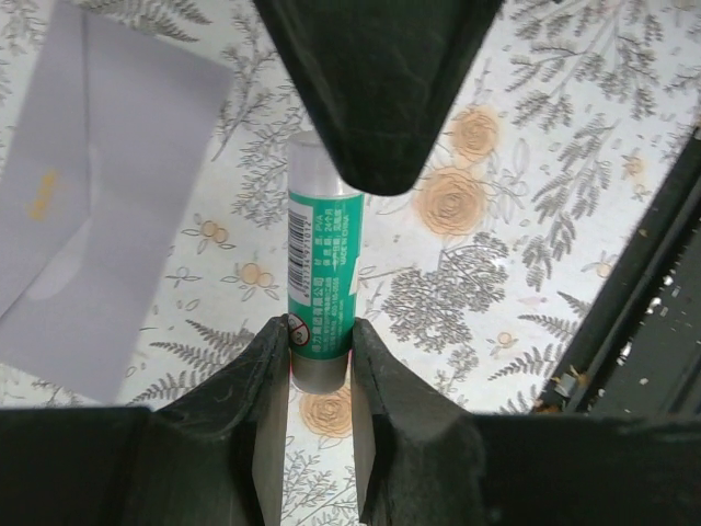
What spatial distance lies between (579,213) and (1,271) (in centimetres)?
35.7

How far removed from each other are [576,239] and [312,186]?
0.235m

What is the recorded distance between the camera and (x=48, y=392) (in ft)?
0.947

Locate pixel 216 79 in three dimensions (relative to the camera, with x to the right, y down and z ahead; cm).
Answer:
(-7.9, -10.8, 27.3)

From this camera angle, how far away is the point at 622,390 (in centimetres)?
30.3

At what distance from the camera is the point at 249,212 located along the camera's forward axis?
0.282 meters

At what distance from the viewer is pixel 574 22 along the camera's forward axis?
27.8cm

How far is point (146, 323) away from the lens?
11.28 inches

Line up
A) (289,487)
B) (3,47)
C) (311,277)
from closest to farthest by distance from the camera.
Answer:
(289,487) < (311,277) < (3,47)

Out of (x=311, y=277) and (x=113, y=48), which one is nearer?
(x=311, y=277)

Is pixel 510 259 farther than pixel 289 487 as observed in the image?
Yes

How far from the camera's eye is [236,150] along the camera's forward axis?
278 mm

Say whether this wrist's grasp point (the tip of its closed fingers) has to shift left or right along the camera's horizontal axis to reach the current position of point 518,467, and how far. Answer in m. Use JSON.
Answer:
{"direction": "right", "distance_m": 0.021}

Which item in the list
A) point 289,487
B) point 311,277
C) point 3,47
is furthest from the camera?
point 3,47

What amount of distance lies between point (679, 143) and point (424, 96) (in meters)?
0.288

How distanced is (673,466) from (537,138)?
28.1 cm

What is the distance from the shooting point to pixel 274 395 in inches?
3.28

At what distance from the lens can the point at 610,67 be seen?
28.2cm

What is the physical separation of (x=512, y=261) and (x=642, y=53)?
0.464ft

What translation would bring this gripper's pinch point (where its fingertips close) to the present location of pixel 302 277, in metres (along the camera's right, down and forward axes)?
(-0.003, -0.017, -0.028)

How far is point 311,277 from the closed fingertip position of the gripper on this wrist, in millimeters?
34

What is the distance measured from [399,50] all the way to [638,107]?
0.278 meters

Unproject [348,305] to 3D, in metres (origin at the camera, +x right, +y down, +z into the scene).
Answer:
(-0.001, 0.011, 0.127)

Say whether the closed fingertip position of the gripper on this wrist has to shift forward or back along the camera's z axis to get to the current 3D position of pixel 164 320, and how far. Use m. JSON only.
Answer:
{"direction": "forward", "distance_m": 0.138}

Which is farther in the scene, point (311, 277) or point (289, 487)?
point (311, 277)

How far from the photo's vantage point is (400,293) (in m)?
0.291

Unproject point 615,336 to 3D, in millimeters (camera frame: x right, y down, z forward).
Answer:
(166, 47, 302)
